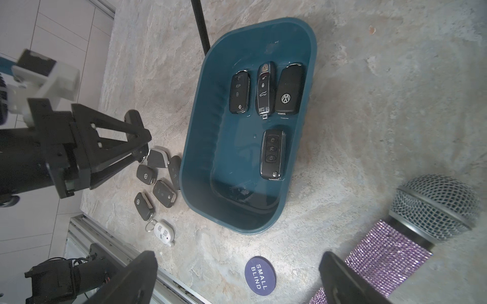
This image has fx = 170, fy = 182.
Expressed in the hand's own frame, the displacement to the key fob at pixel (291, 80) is 0.074 m to the right, 0.073 m up and 0.198 m forward.
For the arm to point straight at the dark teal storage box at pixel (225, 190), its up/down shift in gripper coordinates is 0.089 m down.
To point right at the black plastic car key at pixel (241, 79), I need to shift 0.004 m to the right and 0.071 m up.
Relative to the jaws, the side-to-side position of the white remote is 0.157 m to the left.
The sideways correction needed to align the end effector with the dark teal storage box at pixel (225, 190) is 0.022 m to the left.
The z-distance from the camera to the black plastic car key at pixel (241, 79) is 0.284 m.
